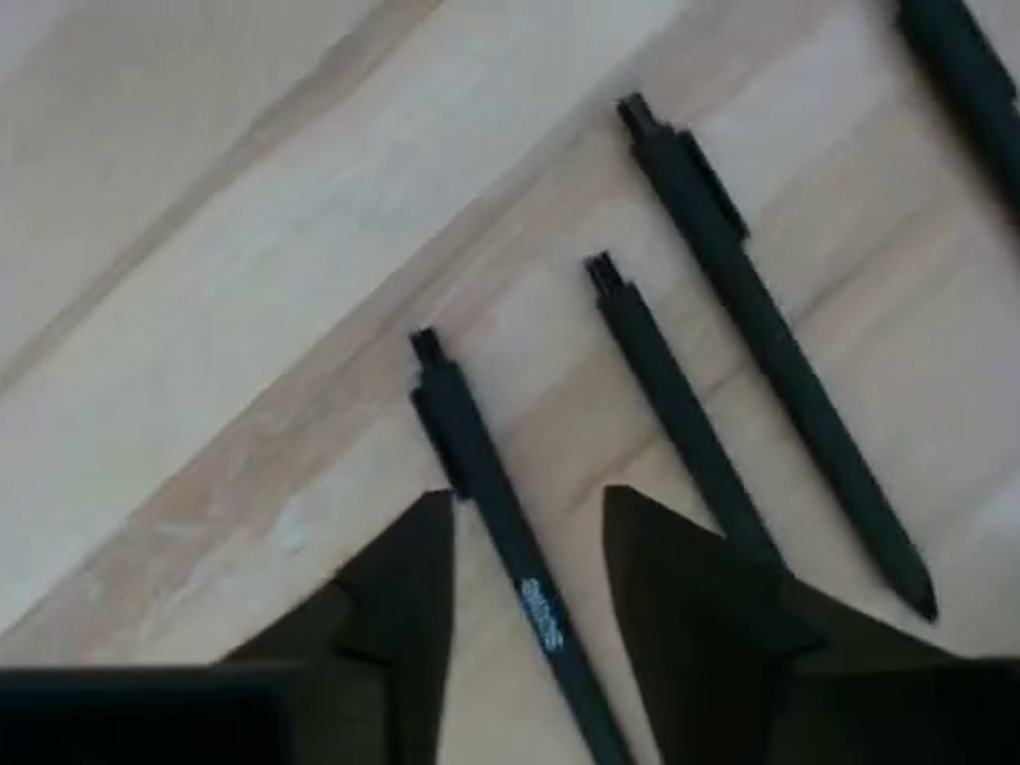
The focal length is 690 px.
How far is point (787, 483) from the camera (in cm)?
17.3
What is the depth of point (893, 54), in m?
0.162
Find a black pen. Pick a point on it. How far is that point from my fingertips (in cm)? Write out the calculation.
Where the fingertips would meet: at (524, 510), depth ≈ 11.0 cm
Black pen: at (670, 156), depth ≈ 15.8 cm
Forward = object depth − fingertip depth = 15.8 − 11.0 = 4.8 cm
Right of the fingertips ≈ 3.8 cm
Down from the fingertips ≈ -7.3 cm
Total distance = √(forward² + right² + down²) = √(4.8² + 3.8² + (-7.3)²) = 9.5 cm
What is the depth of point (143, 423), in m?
0.169
